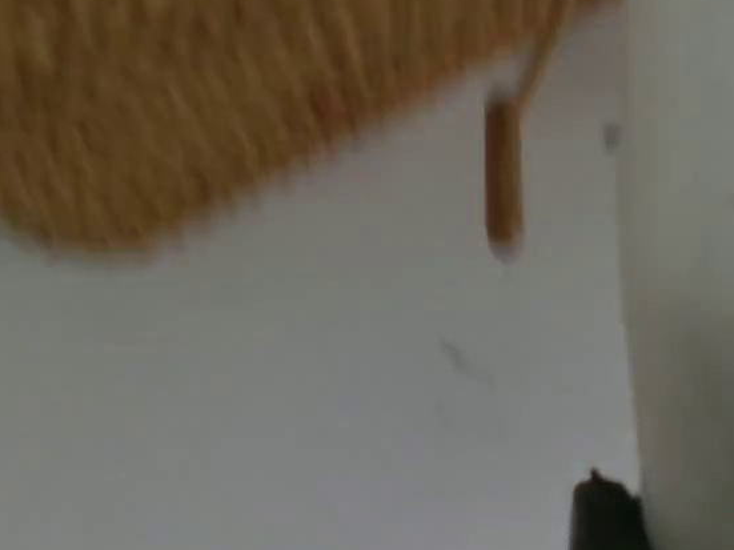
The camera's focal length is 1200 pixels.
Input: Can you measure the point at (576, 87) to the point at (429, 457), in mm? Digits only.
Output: 92
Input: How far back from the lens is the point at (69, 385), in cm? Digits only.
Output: 28.8
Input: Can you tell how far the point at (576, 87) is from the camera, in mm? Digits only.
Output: 276
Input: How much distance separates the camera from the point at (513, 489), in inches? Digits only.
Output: 10.5
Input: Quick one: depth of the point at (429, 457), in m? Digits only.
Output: 0.270
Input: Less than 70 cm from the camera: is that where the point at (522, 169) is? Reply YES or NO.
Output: YES
